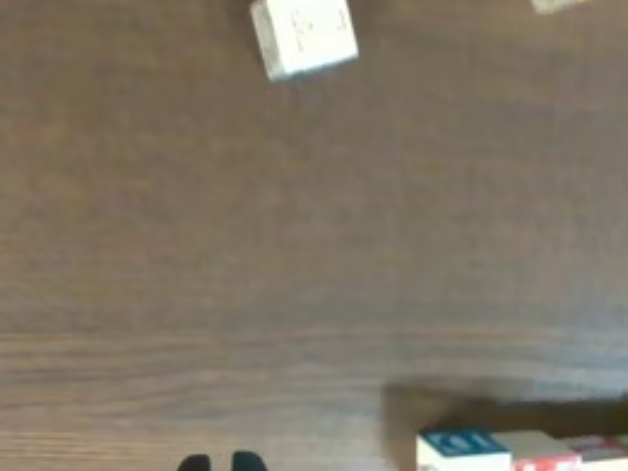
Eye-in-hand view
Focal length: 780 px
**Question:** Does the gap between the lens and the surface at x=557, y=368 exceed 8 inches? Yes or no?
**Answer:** Yes.

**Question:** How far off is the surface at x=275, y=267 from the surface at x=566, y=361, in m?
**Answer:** Roughly 0.143 meters.

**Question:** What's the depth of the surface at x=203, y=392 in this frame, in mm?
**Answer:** I'd say 327 millimeters.

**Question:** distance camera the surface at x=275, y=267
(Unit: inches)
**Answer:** Estimated at 13.0 inches.

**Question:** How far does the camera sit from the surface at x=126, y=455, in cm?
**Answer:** Close to 32.0 centimeters.

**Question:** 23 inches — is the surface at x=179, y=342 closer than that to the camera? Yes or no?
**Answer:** Yes.

